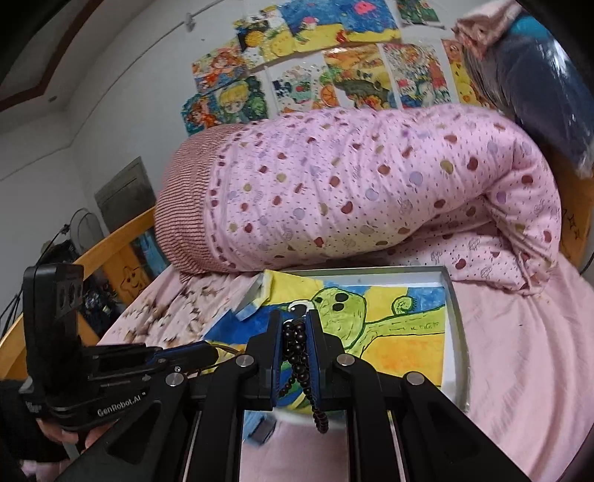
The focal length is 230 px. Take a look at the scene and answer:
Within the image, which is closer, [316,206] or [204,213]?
[316,206]

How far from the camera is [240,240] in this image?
42.6 centimetres

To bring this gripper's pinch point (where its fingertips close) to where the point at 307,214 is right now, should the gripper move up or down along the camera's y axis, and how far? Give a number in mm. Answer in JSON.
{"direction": "up", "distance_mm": 105}

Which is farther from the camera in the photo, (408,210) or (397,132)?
(397,132)

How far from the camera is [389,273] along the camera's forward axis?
35.9 cm

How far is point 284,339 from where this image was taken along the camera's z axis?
0.379 ft

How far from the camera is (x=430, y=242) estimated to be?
347 millimetres

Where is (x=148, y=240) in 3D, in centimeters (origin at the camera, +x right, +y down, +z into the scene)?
(-114.7, -14.2, 154.4)

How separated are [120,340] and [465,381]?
62.9 cm

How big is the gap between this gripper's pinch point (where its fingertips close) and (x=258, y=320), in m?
0.28

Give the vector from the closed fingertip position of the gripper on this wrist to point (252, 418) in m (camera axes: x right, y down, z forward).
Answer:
(-0.045, 0.136, 0.070)

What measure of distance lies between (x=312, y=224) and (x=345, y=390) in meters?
0.30

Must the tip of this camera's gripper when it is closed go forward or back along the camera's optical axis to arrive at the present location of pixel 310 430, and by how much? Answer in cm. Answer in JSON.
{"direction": "forward", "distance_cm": 7.8}

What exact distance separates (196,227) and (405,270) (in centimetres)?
43.1

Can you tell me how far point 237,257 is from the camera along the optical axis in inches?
18.41

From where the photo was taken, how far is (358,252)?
37.6 cm

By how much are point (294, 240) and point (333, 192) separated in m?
0.10

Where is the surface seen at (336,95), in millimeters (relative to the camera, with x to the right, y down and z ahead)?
(191, -713, 802)

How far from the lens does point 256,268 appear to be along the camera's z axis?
495mm

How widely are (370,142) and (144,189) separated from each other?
1.56m

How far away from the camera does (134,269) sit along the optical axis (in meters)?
0.56

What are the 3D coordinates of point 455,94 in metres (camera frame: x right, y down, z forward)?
(0.734, -0.742, 0.625)

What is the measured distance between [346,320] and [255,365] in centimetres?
28.4

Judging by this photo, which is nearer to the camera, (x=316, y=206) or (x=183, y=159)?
(x=316, y=206)

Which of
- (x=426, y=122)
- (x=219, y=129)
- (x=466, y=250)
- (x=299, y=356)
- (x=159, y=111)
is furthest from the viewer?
(x=159, y=111)

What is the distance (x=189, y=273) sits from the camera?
1.927 ft

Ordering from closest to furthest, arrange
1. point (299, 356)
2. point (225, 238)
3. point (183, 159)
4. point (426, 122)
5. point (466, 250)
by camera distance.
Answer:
point (299, 356)
point (426, 122)
point (466, 250)
point (225, 238)
point (183, 159)
